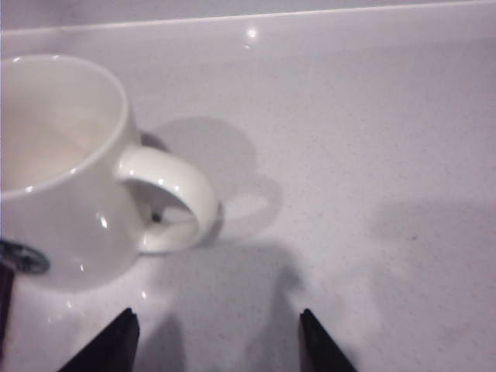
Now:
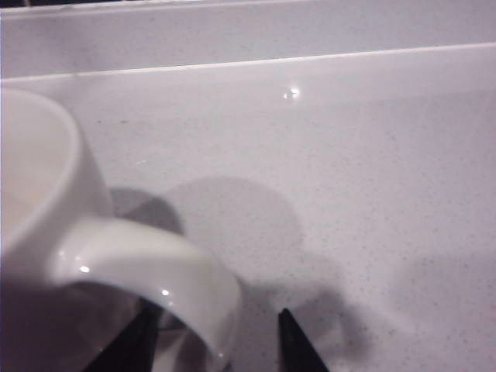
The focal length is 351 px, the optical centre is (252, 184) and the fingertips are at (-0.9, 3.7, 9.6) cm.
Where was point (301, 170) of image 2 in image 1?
[262, 112]
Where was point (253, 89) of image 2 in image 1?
[221, 43]
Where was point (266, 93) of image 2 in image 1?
[232, 47]
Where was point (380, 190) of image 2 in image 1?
[320, 127]
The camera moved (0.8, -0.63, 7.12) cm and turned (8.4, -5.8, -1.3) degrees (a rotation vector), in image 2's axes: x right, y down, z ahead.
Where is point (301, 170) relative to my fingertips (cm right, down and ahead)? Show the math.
Match in image 1: (262, 112)
Lens distortion: small
With the camera's turn undone = (262, 112) rotated by (-8.4, 5.8, 1.3) degrees = (298, 165)
Parallax in y = 165 - 170 = -5 px, too small to triangulate
Depth by eye ~ 21.9 cm
Right of the camera = (x - centre x) * depth / focal length = (301 - 252) * 21.9 / 351 = 3.1 cm
Down from the camera = (y - centre y) * depth / focal length = (170 - 184) * 21.9 / 351 = -0.9 cm
Offset = (right, down, depth) - fingertips = (3.1, -0.9, 21.9) - (-0.9, 3.7, 9.6) = (4.0, -4.6, 12.3) cm
Between the fingers? no
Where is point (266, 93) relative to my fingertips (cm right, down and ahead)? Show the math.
Match in image 1: (232, 47)
Lens distortion: small, but the parallax is too slight for a reliable depth
Depth by eye ~ 29.1 cm
Right of the camera = (x - centre x) * depth / focal length = (266 - 252) * 29.1 / 351 = 1.2 cm
Down from the camera = (y - centre y) * depth / focal length = (93 - 184) * 29.1 / 351 = -7.5 cm
Offset = (right, down, depth) - fingertips = (1.2, -7.5, 29.1) - (-0.9, 3.7, 9.6) = (2.1, -11.2, 19.5) cm
Between the fingers? no
